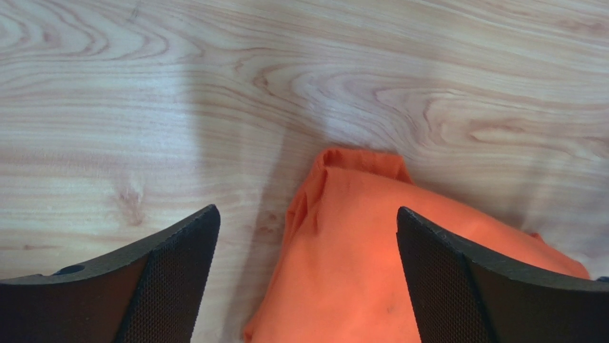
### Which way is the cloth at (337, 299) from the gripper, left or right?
Should be right.

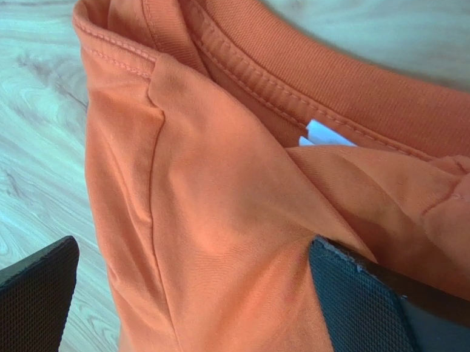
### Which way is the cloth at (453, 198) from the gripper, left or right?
Should be right.

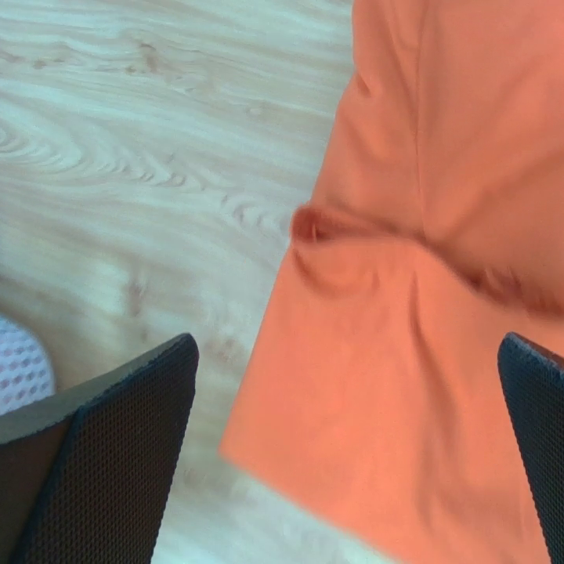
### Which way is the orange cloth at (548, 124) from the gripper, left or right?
Should be right.

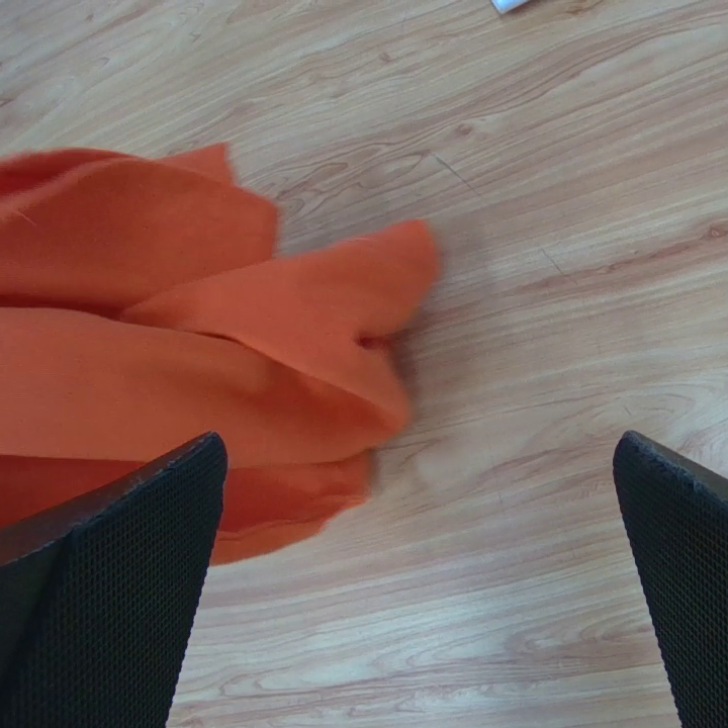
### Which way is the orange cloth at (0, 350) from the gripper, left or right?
Should be left.

